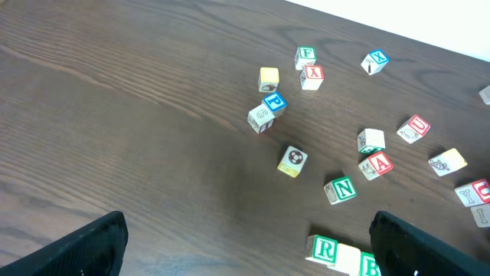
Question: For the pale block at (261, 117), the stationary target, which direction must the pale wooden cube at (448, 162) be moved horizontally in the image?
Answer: Left

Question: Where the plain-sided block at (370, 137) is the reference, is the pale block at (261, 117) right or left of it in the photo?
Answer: Left

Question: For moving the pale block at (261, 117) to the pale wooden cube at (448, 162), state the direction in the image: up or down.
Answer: Down

